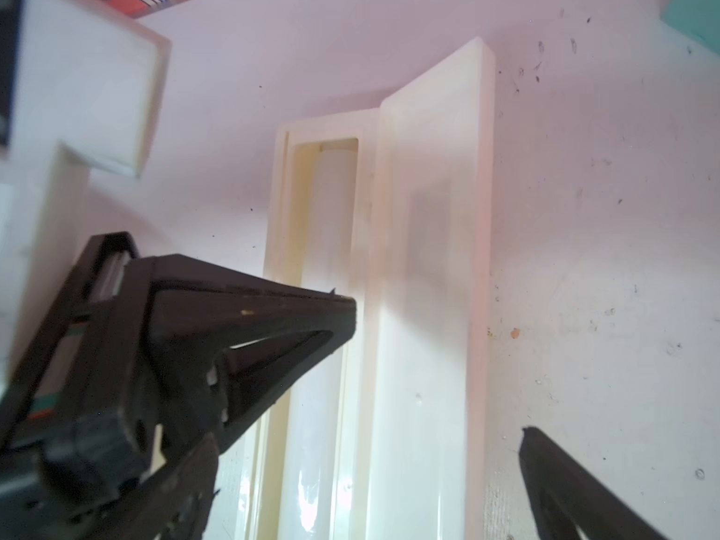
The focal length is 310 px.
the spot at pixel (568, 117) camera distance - 250 mm
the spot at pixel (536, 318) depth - 239 mm
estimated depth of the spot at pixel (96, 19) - 75 mm
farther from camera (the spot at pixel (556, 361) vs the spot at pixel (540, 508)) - the spot at pixel (556, 361)
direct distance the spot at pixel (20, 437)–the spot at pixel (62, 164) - 63 mm
